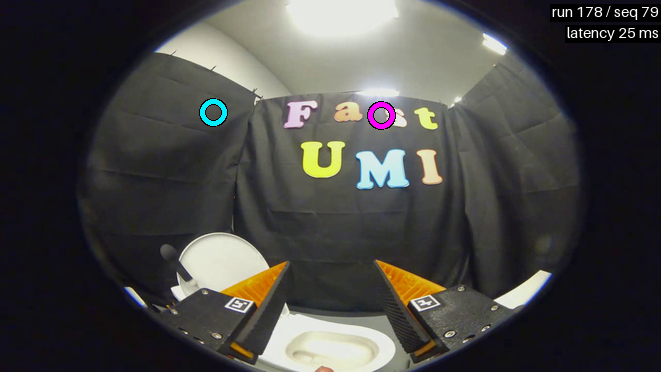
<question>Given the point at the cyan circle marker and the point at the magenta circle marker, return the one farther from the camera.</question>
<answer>The point at the magenta circle marker</answer>
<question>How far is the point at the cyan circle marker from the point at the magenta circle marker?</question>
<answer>136.4 cm</answer>
